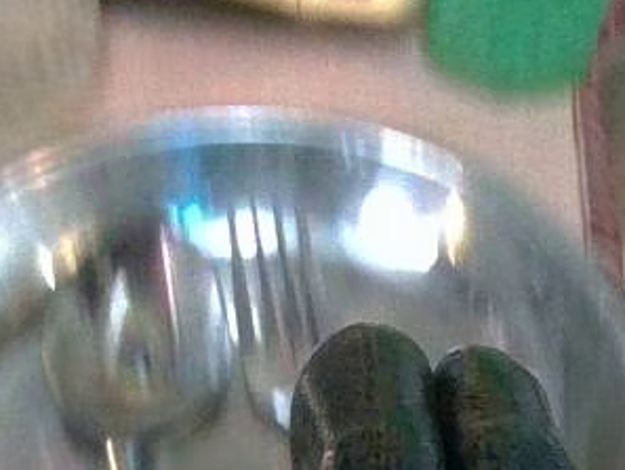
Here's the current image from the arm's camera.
Of point (318,371) and point (348,11), the camera is closer to point (318,371).
Checking point (47,359) against point (527,435), the farther from the camera turns out to be point (47,359).
Between point (398,36) and point (7,28), the nearer to the camera turns out to be point (7,28).
In camera coordinates, point (320,11) has a depth of 0.291 m.
Point (47,359) and point (318,371) sit about 0.116 m from each other.
